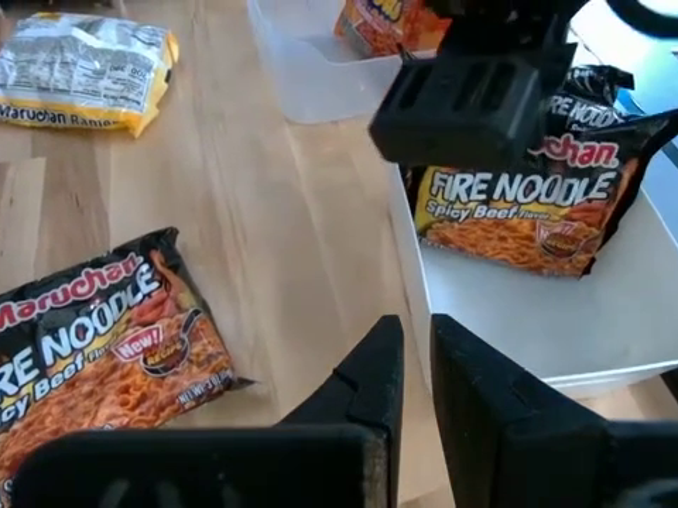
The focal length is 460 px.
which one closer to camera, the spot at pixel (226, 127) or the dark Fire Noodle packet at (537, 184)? the dark Fire Noodle packet at (537, 184)
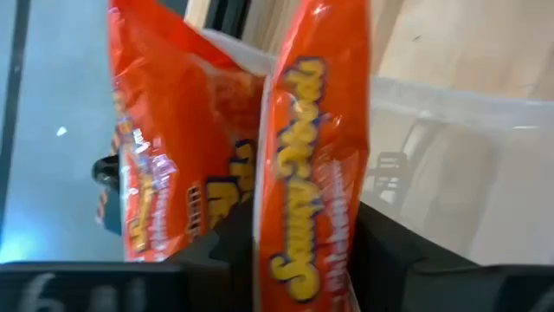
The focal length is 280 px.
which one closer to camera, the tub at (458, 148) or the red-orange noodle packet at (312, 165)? the red-orange noodle packet
